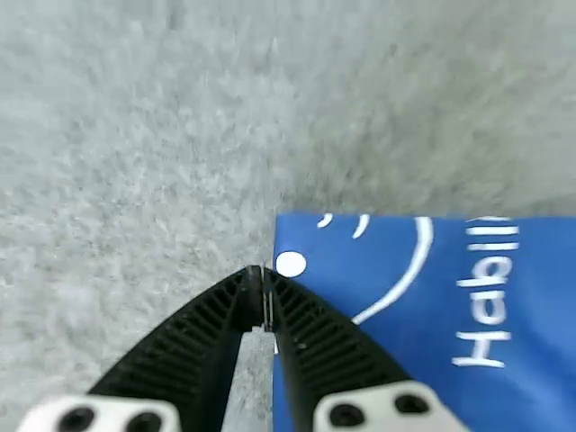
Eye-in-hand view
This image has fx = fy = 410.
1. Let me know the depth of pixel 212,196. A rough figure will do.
7 inches
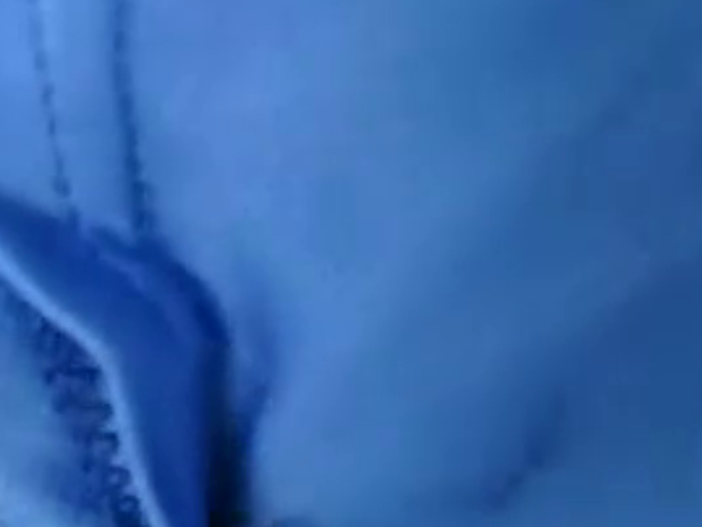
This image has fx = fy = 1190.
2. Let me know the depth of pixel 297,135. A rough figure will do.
4 inches
